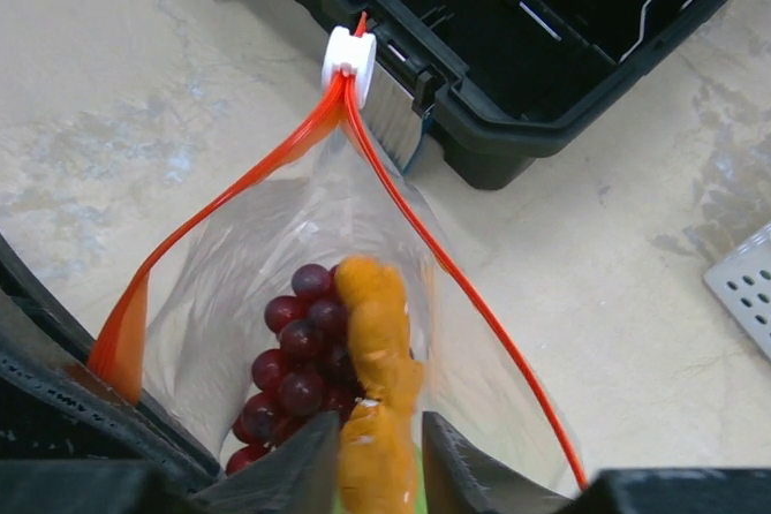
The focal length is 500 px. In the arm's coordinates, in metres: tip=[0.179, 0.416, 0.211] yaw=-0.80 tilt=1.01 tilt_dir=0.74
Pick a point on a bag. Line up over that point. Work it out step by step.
Bag: at (269, 212)
Going straight down, the gripper lands at: (364, 417)
Gap right in the image ≈ -0.069 m
Gap up in the image ≈ 0.139 m
Image right, in the arm's axes = (cos(yaw), sin(yaw)) = (cos(-0.80), sin(-0.80)) = (0.697, -0.717)
Image up, in the arm's axes = (-sin(yaw), cos(yaw)) = (0.717, 0.697)
Move = gap right × image right + gap up × image up = -0.069 × (0.697, -0.717) + 0.139 × (0.717, 0.697) = (0.052, 0.146) m
Goal = tip + move = (0.179, 0.416) + (0.052, 0.146) = (0.231, 0.562) m
Distance to move = √(0.052² + 0.146²) = 0.155 m
Lined up before the move (within 0.02 m)? 0.155 ≥ 0.02, so no
